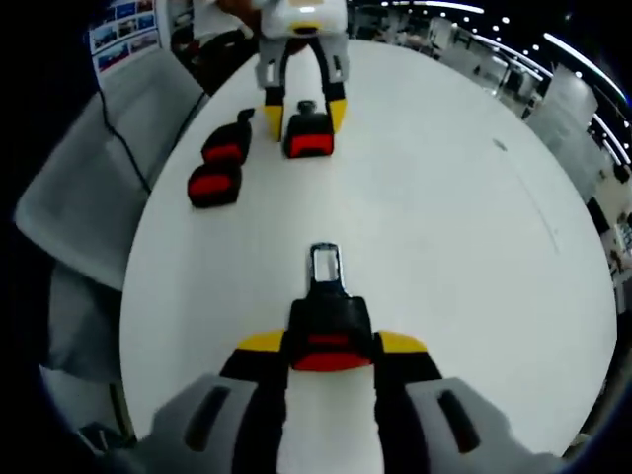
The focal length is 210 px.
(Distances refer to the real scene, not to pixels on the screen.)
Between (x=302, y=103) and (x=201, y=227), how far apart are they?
0.248 metres

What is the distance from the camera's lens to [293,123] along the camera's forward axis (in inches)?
7.93

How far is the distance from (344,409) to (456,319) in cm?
11.3

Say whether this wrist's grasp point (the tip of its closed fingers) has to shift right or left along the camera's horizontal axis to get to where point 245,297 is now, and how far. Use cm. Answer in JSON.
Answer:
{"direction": "left", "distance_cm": 6.3}

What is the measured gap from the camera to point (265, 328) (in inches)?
5.38

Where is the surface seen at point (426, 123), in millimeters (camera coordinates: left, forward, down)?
(-174, 281, -199)

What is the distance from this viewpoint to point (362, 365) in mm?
114

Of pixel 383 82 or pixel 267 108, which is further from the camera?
pixel 383 82

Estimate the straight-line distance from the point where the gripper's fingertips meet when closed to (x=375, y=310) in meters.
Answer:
0.041

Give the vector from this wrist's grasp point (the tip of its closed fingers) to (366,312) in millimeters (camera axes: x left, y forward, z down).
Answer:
(-24, 3, -16)

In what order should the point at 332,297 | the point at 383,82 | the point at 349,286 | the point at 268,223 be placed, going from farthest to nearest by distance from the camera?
the point at 383,82
the point at 268,223
the point at 349,286
the point at 332,297

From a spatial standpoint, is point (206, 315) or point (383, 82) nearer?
point (206, 315)

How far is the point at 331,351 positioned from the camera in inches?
4.32

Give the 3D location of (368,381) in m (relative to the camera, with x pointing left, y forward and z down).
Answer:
(-0.032, 0.119, 0.098)

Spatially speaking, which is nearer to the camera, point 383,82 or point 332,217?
point 332,217

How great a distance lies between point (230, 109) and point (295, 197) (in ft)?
0.858

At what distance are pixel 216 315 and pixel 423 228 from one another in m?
0.192

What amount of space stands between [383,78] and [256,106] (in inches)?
13.51

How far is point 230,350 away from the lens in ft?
0.416

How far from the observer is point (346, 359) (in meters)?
0.112

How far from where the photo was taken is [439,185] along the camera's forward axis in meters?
0.209

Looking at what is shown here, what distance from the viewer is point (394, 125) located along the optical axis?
26.6 cm

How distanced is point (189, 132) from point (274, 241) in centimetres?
27.5

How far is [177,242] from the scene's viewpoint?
6.55 inches

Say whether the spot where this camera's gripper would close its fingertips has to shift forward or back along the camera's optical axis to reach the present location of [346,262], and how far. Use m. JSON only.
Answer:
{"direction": "forward", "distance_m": 0.037}

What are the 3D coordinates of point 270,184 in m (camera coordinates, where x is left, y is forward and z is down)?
(0.053, 0.199, -0.058)

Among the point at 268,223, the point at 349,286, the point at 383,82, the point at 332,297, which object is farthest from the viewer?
the point at 383,82
